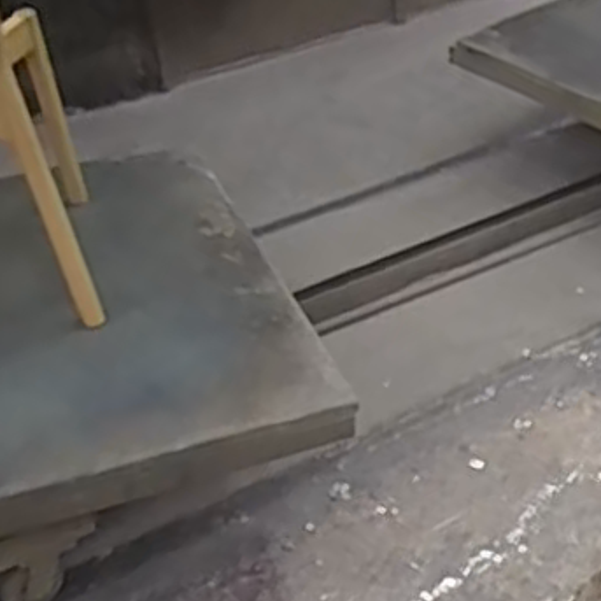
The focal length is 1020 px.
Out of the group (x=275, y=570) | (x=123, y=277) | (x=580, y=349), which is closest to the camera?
(x=275, y=570)

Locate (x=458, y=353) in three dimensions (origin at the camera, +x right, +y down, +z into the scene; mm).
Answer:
(372, 126, 2391)

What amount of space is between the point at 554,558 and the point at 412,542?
10.67 inches

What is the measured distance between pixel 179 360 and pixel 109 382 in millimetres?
130

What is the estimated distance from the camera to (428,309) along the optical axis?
8.137ft

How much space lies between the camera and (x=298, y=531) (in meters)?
1.975

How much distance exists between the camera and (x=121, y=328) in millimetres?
1846

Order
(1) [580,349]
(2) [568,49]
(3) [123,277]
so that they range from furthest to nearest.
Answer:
(2) [568,49] → (1) [580,349] → (3) [123,277]

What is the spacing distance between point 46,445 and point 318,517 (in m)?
0.628

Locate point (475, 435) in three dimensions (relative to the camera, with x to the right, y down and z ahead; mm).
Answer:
(374, 289, 2146)

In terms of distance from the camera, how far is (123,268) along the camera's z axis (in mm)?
2102

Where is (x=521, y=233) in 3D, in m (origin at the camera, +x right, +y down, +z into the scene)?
(0.587, -0.173, 2.727)

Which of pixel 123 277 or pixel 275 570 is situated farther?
pixel 123 277

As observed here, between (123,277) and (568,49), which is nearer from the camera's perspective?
(123,277)

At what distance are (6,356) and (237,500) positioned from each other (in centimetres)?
53.9

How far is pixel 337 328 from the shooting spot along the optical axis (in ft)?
7.913

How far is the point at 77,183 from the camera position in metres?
2.179

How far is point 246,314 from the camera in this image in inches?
72.83

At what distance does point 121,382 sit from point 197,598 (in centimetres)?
42.4

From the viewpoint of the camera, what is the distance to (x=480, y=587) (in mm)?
1821

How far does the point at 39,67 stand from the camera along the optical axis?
1985 mm

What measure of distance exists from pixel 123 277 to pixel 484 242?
3.432 ft
